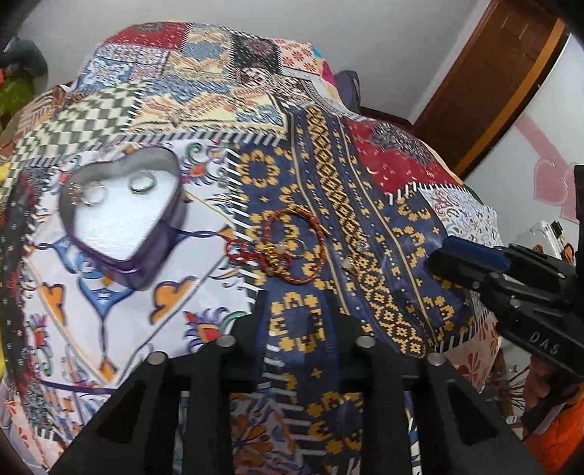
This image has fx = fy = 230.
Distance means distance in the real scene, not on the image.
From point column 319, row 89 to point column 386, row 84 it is 56 inches.
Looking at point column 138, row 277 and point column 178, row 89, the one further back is point column 178, row 89.
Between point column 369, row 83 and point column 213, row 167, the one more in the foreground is point column 213, row 167.
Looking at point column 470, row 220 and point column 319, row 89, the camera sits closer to point column 470, row 220.
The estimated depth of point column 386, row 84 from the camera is 59 inches.
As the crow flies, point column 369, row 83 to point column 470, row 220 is 70 inches.
